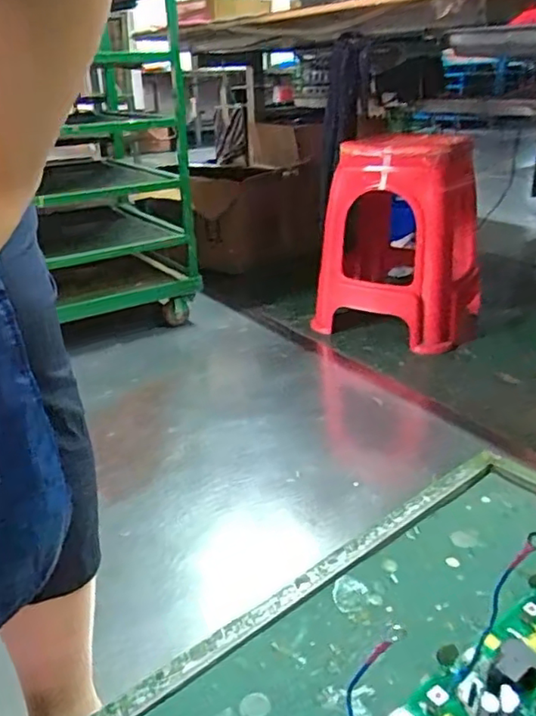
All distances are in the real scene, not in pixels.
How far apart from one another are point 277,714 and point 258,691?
0.83 inches

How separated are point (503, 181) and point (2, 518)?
271.0 cm

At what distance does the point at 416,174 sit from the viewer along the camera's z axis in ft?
4.557

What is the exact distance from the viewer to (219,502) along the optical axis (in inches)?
38.89

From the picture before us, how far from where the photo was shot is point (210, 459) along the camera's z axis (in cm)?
106.3

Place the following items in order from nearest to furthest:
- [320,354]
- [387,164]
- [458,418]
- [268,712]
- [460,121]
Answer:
[268,712], [458,418], [387,164], [320,354], [460,121]

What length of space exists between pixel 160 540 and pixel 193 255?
93.1 cm

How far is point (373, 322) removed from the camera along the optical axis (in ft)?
4.945

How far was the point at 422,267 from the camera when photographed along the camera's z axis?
4.674 feet

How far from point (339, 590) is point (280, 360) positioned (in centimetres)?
100.1

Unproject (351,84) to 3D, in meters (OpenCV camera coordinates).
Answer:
(0.210, -0.682, 1.464)

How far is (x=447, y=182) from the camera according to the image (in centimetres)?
144.0

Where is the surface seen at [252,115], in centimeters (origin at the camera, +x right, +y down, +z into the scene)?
(-6.3, -101.0, 244.4)

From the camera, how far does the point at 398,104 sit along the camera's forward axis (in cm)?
194.6

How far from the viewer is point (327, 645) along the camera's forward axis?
462 mm

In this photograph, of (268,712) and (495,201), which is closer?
(268,712)

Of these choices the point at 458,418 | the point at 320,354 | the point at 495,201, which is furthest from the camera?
the point at 495,201

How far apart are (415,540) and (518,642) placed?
0.138m

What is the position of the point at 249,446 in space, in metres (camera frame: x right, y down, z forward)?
(-0.033, 0.162, 1.083)

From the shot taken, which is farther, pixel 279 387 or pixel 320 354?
pixel 320 354

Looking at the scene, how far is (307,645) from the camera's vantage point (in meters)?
0.459

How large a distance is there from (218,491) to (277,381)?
1.554 feet

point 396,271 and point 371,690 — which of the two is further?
point 396,271
